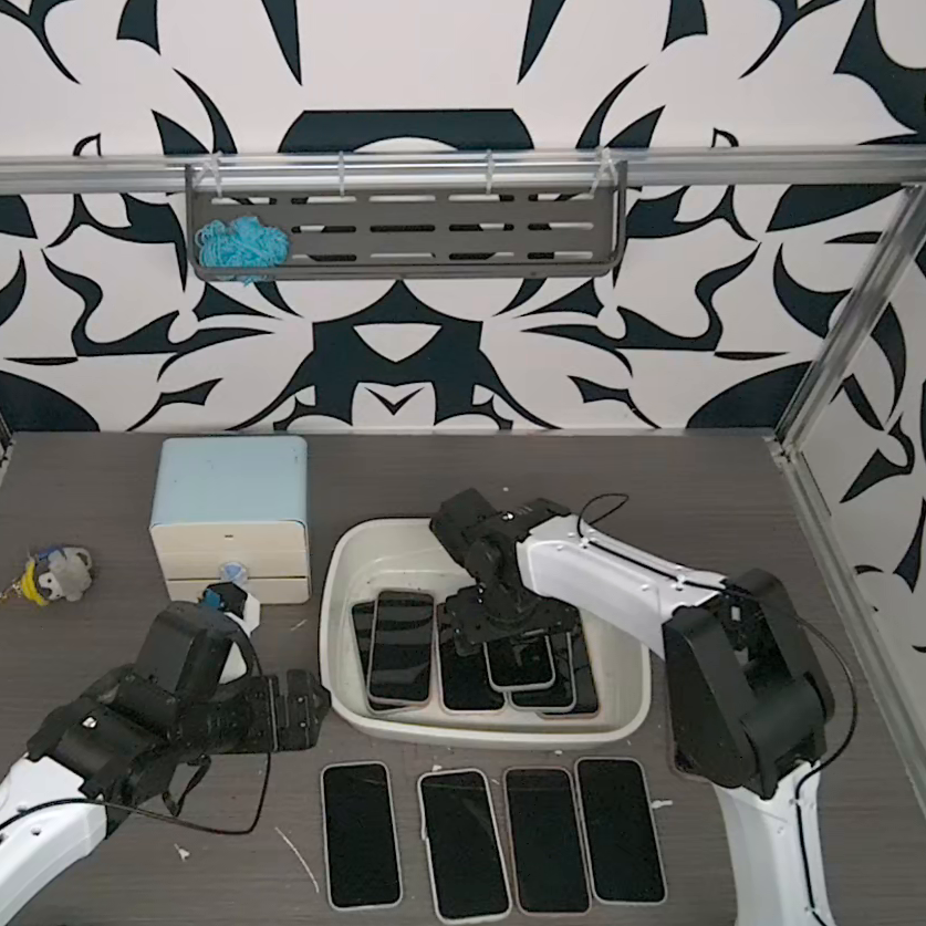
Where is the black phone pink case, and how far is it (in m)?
(362, 855), 0.849 m
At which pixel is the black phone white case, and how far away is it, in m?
(542, 803), 0.882 m
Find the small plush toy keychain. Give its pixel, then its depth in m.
(60, 575), 1.009 m
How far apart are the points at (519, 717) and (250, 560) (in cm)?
35.4
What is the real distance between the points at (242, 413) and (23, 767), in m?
0.773
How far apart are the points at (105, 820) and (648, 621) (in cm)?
39.5
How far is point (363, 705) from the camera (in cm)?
95.2
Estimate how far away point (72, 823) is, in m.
0.512
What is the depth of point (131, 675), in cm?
61.0
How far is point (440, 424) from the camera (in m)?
1.256
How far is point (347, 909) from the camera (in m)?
0.813
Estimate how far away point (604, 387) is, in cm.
121.6
